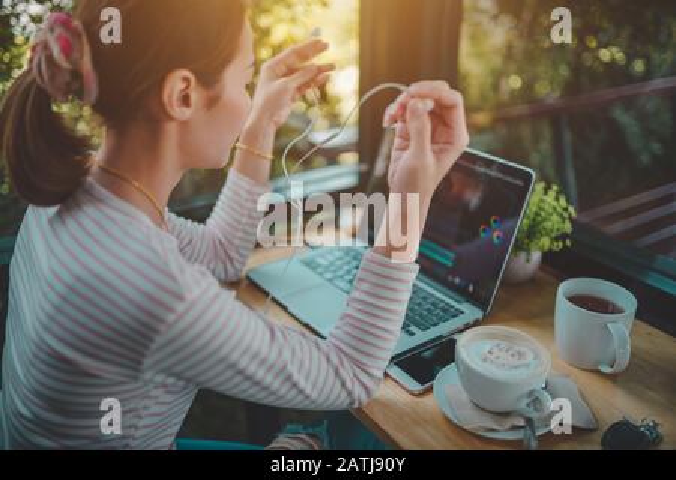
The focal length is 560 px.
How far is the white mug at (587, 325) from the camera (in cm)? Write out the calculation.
Endpoints: (595, 277), (595, 370)
Real span ≈ 15.1 cm
Span in pixels = 370 - 277 = 93 px
Distance from the camera = focal length · real span / span in pixels = 560 · 15.1 / 93 = 90.9 cm
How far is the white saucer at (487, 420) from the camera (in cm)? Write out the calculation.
Endpoints: (437, 374), (546, 432)
Real span ≈ 18.7 cm
Span in pixels = √((546 - 437)² + (432 - 374)²) = 123 px
Distance from the camera = focal length · real span / span in pixels = 560 · 18.7 / 123 = 85.1 cm
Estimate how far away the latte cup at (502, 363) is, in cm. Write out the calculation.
Endpoints: (455, 366), (551, 366)
Real span ≈ 13.5 cm
Span in pixels = 551 - 455 = 96 px
Distance from the camera = focal length · real span / span in pixels = 560 · 13.5 / 96 = 78.8 cm
